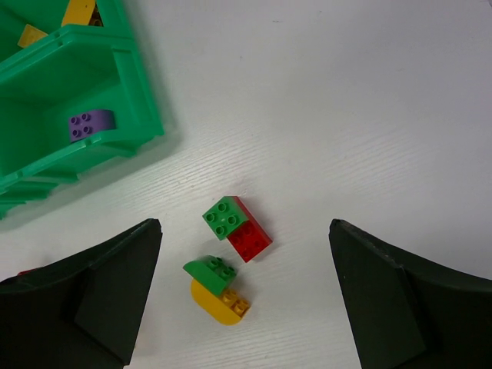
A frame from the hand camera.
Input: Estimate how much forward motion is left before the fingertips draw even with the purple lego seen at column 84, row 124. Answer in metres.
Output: 0.208 metres
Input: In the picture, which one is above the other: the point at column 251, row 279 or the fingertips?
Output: the fingertips
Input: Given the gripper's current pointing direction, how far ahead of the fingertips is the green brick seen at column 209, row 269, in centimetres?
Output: 5.2 centimetres
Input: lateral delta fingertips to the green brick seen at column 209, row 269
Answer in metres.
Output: left 0.034 metres
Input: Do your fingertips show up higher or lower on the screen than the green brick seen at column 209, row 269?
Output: higher
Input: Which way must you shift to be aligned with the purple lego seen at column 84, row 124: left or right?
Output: left
